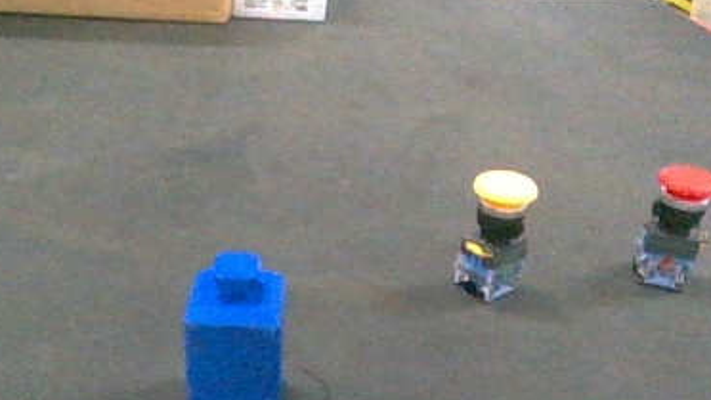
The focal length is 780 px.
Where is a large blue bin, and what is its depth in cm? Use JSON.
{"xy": [236, 301], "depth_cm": 37.5}
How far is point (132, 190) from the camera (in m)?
0.65
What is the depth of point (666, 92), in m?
0.95
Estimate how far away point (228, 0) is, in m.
1.14
